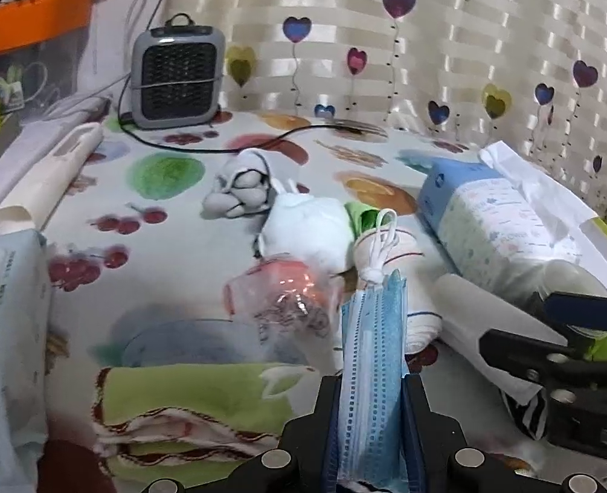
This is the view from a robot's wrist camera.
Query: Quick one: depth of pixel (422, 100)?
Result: 65.9 centimeters.
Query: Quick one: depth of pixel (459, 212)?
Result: 28.1 centimeters.
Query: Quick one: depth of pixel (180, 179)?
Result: 35.4 centimeters.
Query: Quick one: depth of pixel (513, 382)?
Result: 17.1 centimeters.
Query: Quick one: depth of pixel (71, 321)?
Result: 20.8 centimeters.
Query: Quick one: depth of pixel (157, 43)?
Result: 37.4 centimeters.
